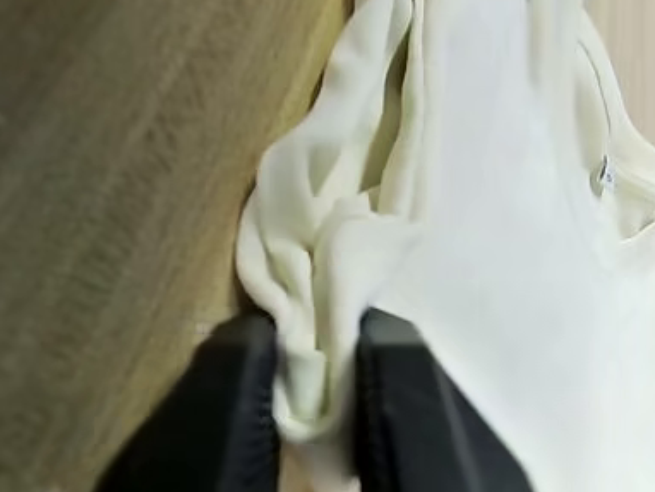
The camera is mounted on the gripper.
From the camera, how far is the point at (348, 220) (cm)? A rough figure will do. 10 centimetres
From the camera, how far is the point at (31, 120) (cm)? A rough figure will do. 8 centimetres
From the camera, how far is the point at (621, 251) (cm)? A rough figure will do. 23 centimetres
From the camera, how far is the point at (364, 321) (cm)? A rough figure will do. 8 centimetres
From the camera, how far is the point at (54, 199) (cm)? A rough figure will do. 8 centimetres
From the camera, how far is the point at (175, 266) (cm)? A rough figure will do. 9 centimetres
